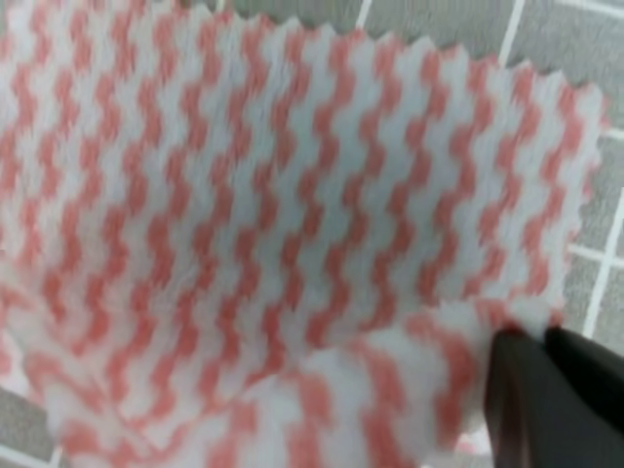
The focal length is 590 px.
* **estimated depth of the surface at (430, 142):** 7in
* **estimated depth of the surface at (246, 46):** 7in
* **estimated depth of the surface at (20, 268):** 7in
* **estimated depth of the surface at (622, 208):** 7in
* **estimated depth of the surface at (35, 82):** 7in
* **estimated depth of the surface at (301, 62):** 7in
